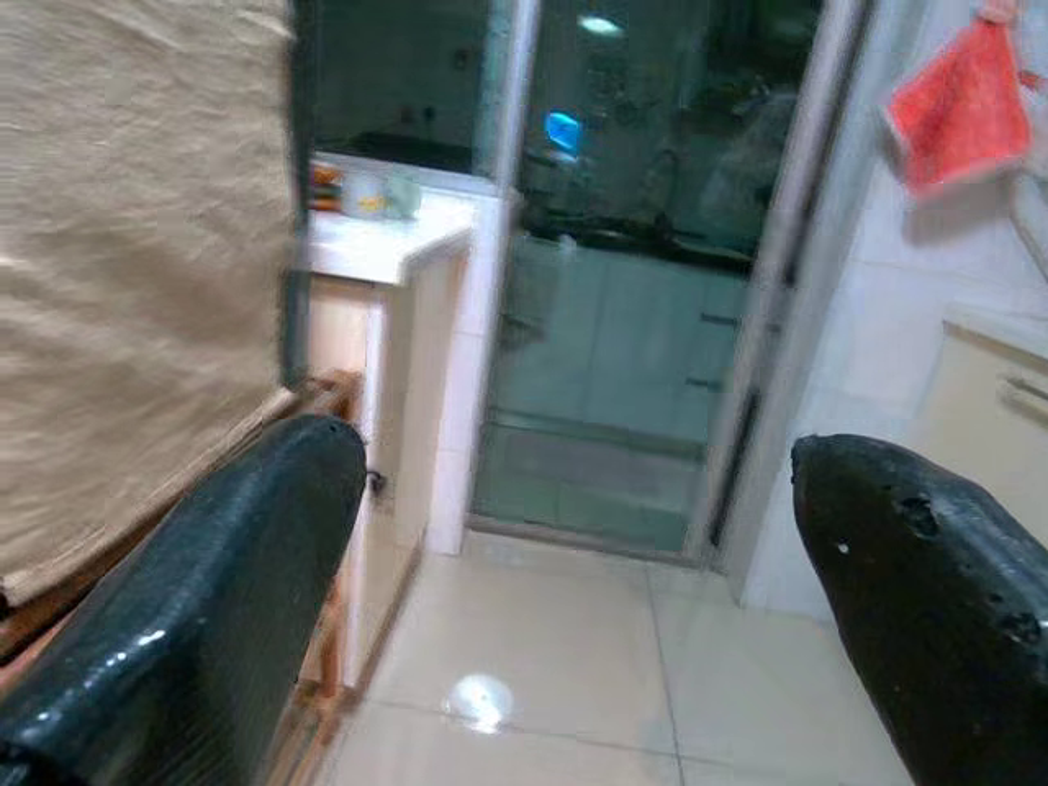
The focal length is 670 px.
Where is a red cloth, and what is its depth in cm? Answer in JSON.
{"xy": [960, 107], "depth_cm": 105.4}
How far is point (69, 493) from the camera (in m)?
0.389
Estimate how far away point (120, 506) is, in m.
0.430
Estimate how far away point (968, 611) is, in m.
0.065
